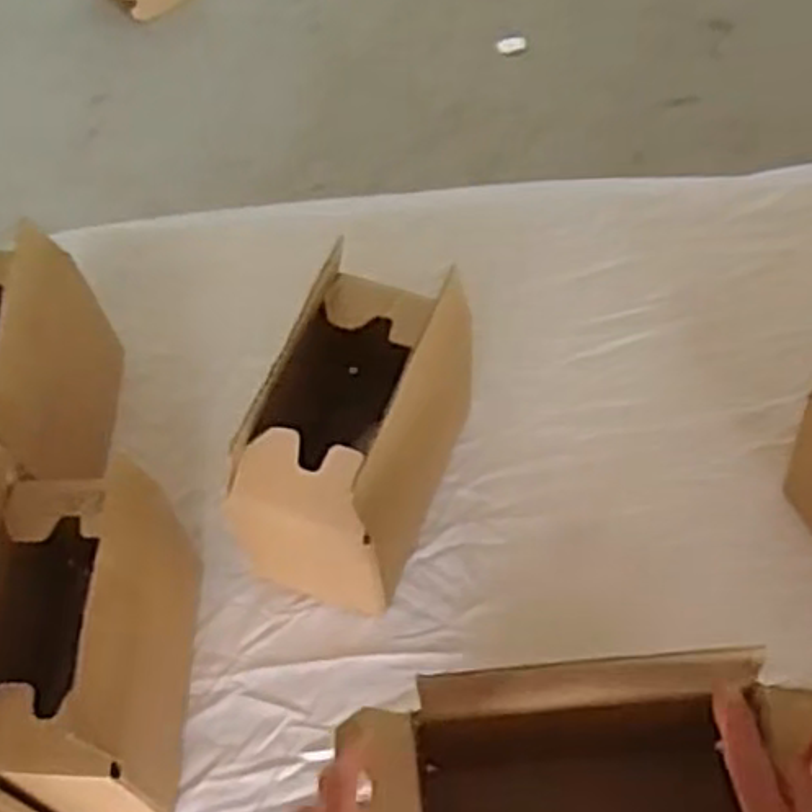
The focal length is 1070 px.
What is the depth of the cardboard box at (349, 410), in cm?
69.2
